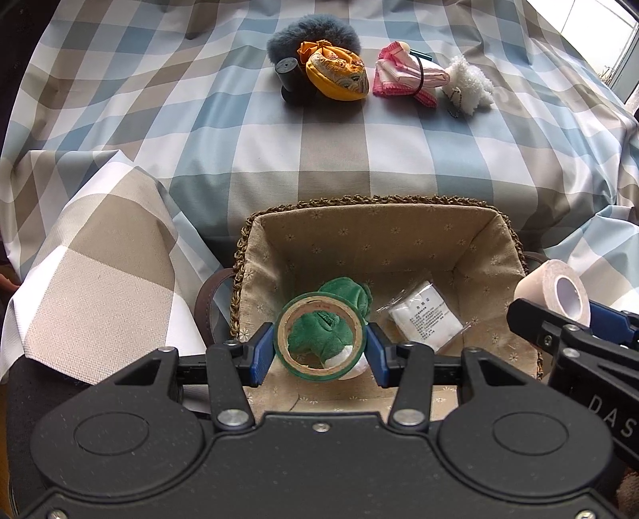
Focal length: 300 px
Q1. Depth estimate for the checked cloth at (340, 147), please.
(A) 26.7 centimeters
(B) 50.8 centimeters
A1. A

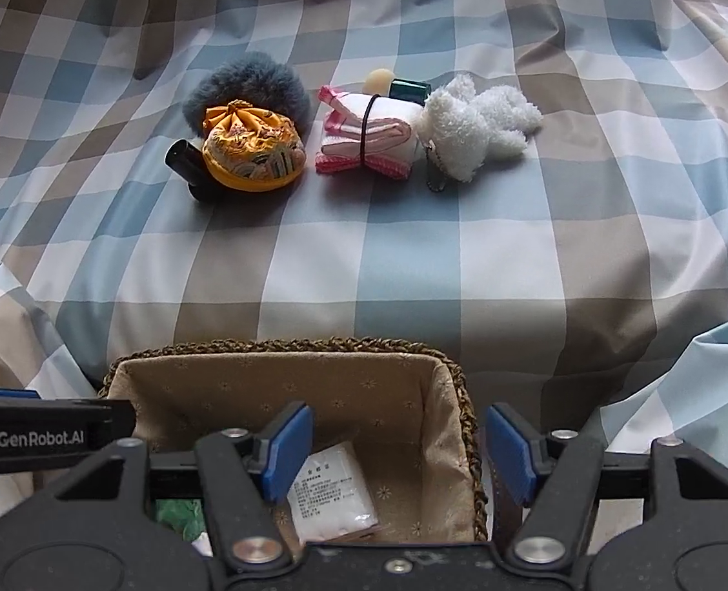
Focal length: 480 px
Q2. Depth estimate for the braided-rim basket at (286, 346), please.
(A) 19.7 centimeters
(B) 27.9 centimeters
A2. B

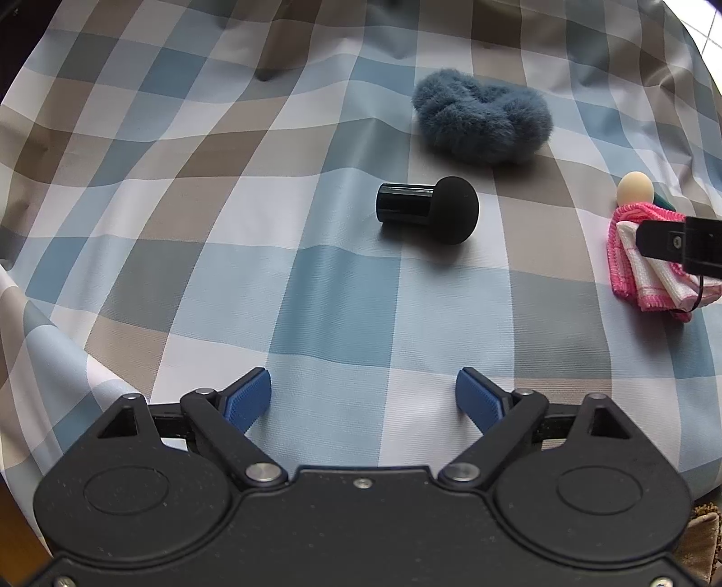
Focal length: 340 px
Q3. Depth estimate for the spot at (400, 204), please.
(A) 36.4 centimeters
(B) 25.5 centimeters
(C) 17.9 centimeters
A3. C

